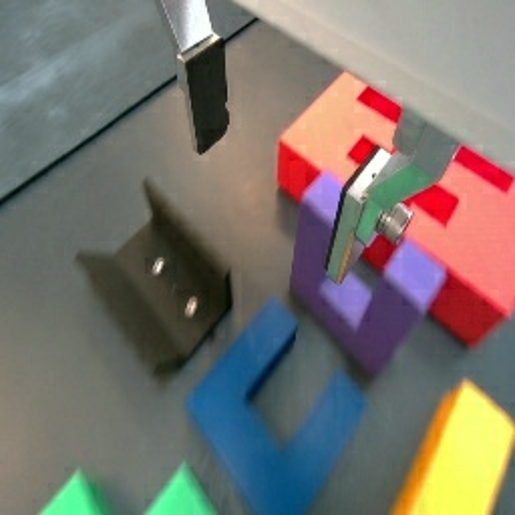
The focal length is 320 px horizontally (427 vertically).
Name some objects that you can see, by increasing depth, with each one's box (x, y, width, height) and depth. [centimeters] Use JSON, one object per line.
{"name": "yellow block", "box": [392, 380, 123, 135], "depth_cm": 20.8}
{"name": "blue U-shaped block", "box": [187, 300, 177, 215], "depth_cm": 21.3}
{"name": "purple U-shaped block", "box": [290, 173, 157, 201], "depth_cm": 23.6}
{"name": "red block with slots", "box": [278, 74, 237, 272], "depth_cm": 27.5}
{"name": "black metal bracket", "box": [78, 181, 153, 193], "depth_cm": 30.5}

